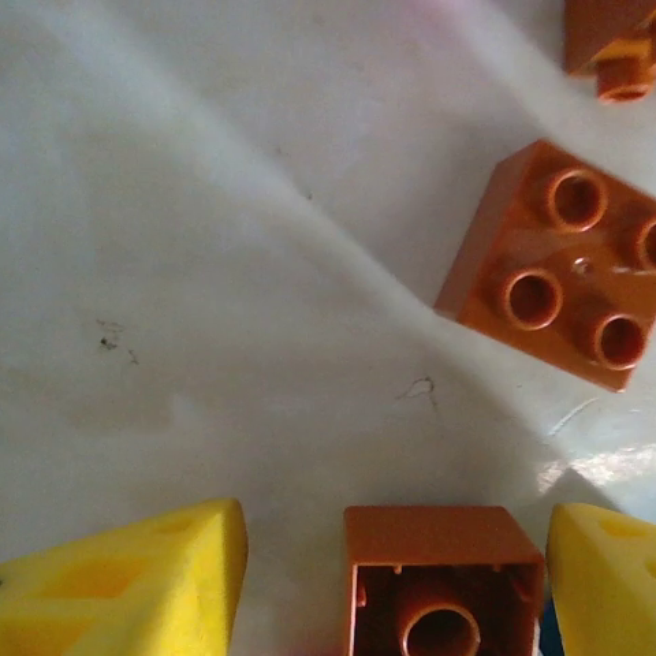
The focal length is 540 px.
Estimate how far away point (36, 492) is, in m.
0.097
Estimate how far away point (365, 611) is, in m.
0.092
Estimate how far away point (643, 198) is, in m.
0.084
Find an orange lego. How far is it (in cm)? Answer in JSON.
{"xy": [570, 258], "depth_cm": 8.5}
